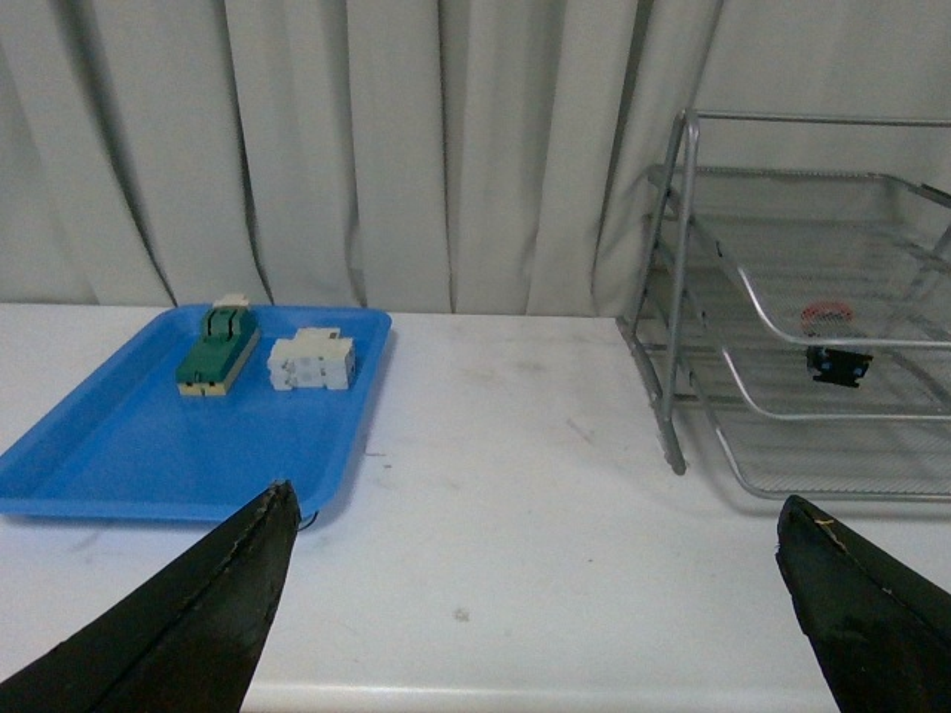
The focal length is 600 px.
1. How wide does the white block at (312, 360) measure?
Around 8 cm.
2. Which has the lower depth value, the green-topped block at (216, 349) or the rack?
The rack.
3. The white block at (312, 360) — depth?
Around 57 cm.
